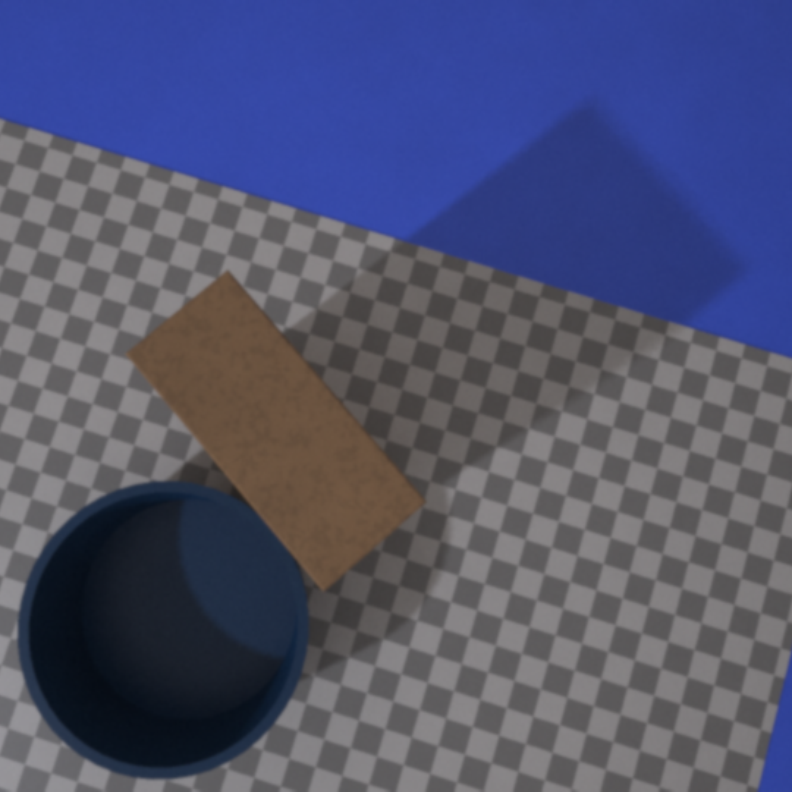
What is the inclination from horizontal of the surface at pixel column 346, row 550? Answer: 0 deg
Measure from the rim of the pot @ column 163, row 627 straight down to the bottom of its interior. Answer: 0.05 metres
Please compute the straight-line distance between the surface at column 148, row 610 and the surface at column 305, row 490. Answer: 0.16 metres
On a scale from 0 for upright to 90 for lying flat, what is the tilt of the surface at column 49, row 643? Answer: 4 deg
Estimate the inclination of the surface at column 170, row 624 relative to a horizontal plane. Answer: 0 deg
